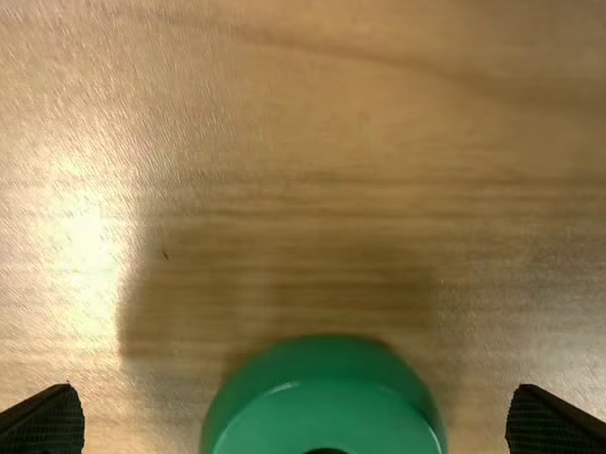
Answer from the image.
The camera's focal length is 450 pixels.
Depth of the point at (45, 315) from the viewer?
A) 105 millimetres B) 169 millimetres C) 65 millimetres
A)
From the camera, how far is the point at (304, 225)?
A) 204 millimetres B) 818 millimetres C) 409 millimetres D) 102 millimetres
D)
Quick one: depth of the point at (142, 407)?
A) 187 millimetres B) 68 millimetres C) 113 millimetres
C)
I want to know how far the point at (263, 360) is from the camera.
A) 103 millimetres B) 57 millimetres
A)
